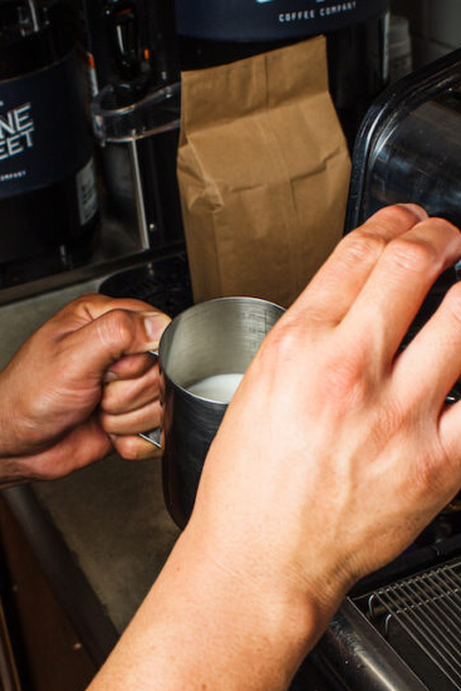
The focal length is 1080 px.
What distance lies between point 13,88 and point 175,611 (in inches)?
32.6

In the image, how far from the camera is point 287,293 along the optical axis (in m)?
1.09

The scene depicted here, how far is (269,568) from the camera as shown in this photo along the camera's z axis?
0.52 meters

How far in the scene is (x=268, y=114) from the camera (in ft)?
3.38

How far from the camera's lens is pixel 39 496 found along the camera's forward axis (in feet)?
3.57

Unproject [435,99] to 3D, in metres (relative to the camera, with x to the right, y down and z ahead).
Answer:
(0.13, -0.15, 0.68)

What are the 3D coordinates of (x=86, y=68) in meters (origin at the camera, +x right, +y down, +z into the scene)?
(-0.19, -0.37, 1.44)

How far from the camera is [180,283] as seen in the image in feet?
4.22

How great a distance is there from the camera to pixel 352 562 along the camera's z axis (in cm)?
54

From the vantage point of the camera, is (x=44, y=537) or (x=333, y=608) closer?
(x=333, y=608)

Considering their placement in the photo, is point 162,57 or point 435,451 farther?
point 162,57

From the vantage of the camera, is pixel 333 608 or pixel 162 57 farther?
pixel 162 57

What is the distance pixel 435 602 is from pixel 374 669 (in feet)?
0.29

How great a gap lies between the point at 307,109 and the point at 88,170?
1.30 ft

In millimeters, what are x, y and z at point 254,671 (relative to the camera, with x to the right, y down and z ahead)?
(11, 155, 510)

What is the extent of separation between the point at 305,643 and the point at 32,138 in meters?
0.85

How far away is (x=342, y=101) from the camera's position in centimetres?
119

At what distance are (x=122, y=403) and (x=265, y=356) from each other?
1.23 ft

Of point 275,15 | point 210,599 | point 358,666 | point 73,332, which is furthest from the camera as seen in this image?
point 275,15

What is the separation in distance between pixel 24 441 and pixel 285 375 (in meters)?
0.44

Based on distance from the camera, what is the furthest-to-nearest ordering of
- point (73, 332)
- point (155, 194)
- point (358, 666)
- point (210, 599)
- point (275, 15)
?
point (155, 194)
point (275, 15)
point (73, 332)
point (358, 666)
point (210, 599)

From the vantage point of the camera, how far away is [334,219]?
3.53ft

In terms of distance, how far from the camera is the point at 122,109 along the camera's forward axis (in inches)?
48.4
